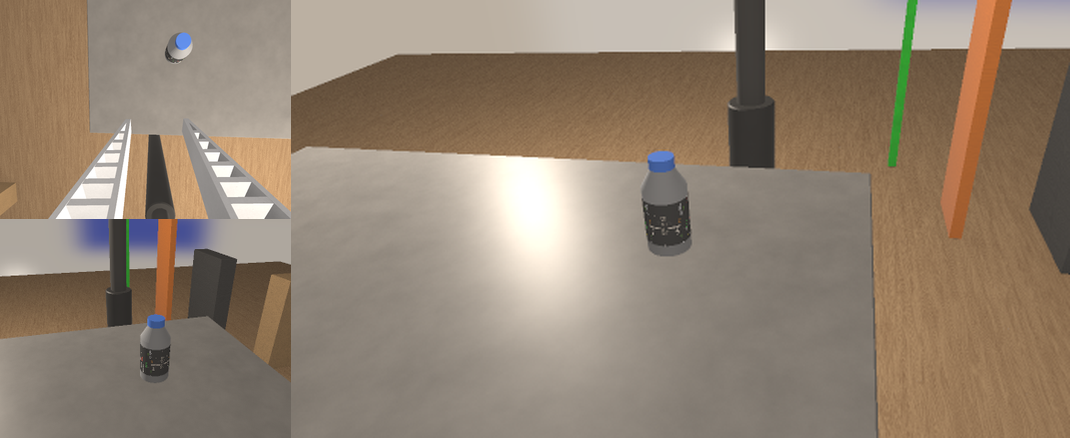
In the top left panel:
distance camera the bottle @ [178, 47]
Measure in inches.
12.9in from the camera.
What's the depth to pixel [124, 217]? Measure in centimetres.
The depth is 151.9cm.
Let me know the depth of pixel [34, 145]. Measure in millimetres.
I'd estimate 1458mm.
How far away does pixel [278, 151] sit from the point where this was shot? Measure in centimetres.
Pixel [278, 151] sits about 139.3cm away.
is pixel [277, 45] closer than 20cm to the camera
No
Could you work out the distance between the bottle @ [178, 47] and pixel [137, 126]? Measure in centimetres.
Estimated: 23.7cm.
